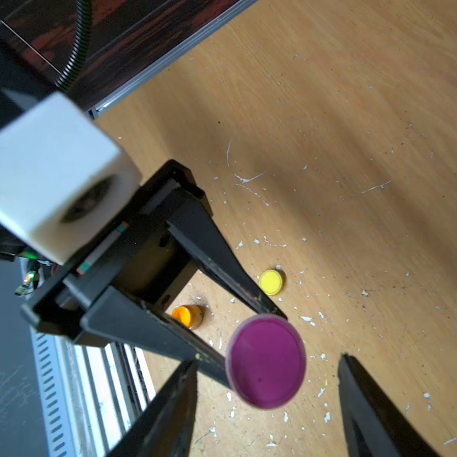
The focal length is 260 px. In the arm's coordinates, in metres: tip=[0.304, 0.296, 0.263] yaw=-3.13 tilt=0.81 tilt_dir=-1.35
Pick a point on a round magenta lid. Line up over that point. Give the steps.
Round magenta lid: at (266, 351)
Going straight down, the gripper lands at: (266, 369)
Error right in the image ≈ 0.000 m
Error up in the image ≈ 0.006 m
Image right, in the arm's axes = (cos(yaw), sin(yaw)) = (cos(-3.13), sin(-3.13)) = (-1.000, -0.012)
Image up, in the arm's axes = (-sin(yaw), cos(yaw)) = (0.012, -1.000)
Move = error right * image right + error up * image up = 0.000 * (-1.000, -0.012) + 0.006 * (0.012, -1.000) = (0.000, -0.006) m
Goal = tip + move = (0.304, 0.296) + (0.000, -0.006) = (0.304, 0.290) m
Length of the move = sqrt(0.000^2 + (-0.006)^2) = 0.006 m
Lined up before the move (within 0.02 m)? 0.006 < 0.02, so yes
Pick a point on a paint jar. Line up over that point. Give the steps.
Paint jar: at (189, 315)
Going straight down, the gripper lands at: (266, 369)
Error right in the image ≈ -0.152 m
Error up in the image ≈ 0.021 m
Image right, in the arm's axes = (cos(yaw), sin(yaw)) = (cos(-3.13), sin(-3.13)) = (-1.000, -0.012)
Image up, in the arm's axes = (-sin(yaw), cos(yaw)) = (0.012, -1.000)
Move = error right * image right + error up * image up = -0.152 * (-1.000, -0.012) + 0.021 * (0.012, -1.000) = (0.152, -0.019) m
Goal = tip + move = (0.304, 0.296) + (0.152, -0.019) = (0.456, 0.277) m
Length of the move = sqrt(0.152^2 + (-0.019)^2) = 0.153 m
Lined up before the move (within 0.02 m)? 0.153 >= 0.02, so no
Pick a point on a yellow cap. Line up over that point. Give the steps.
Yellow cap: at (270, 278)
Going straight down, the gripper lands at: (266, 369)
Error right in the image ≈ -0.042 m
Error up in the image ≈ 0.067 m
Image right, in the arm's axes = (cos(yaw), sin(yaw)) = (cos(-3.13), sin(-3.13)) = (-1.000, -0.012)
Image up, in the arm's axes = (-sin(yaw), cos(yaw)) = (0.012, -1.000)
Move = error right * image right + error up * image up = -0.042 * (-1.000, -0.012) + 0.067 * (0.012, -1.000) = (0.043, -0.066) m
Goal = tip + move = (0.304, 0.296) + (0.043, -0.066) = (0.347, 0.230) m
Length of the move = sqrt(0.043^2 + (-0.066)^2) = 0.079 m
Lined up before the move (within 0.02 m)? 0.079 >= 0.02, so no
